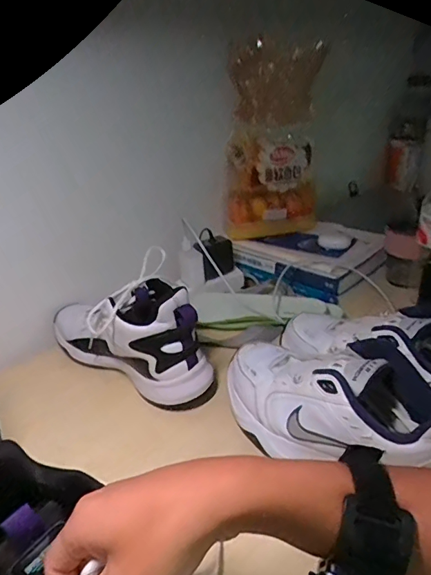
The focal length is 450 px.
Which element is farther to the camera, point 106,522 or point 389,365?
point 389,365

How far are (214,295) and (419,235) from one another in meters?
0.33

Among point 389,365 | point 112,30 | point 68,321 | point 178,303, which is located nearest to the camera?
point 389,365

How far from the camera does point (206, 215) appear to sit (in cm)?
89.1

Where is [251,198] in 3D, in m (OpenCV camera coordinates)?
(0.068, -0.167, 0.857)

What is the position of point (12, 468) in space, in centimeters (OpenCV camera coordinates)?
(-14.3, 12.8, 32.0)

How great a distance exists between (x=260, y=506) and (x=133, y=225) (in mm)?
722

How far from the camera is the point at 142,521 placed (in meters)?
0.24

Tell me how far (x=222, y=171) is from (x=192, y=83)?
0.521 ft

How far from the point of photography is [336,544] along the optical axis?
239 millimetres

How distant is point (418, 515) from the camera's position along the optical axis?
236mm

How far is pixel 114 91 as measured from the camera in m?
0.81

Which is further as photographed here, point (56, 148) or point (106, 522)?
point (56, 148)

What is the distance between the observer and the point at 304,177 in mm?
885

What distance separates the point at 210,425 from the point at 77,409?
0.17 meters

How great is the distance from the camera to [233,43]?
0.76m

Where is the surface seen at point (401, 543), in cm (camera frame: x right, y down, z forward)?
(9.3, 12.8, 22.8)

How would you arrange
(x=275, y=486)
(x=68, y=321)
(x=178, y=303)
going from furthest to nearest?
(x=68, y=321) > (x=178, y=303) > (x=275, y=486)

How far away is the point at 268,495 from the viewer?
0.803 feet

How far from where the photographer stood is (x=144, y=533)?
24.2cm

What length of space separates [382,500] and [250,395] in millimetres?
265

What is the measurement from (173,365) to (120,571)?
29.6cm

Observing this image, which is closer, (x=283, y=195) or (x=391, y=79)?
(x=391, y=79)
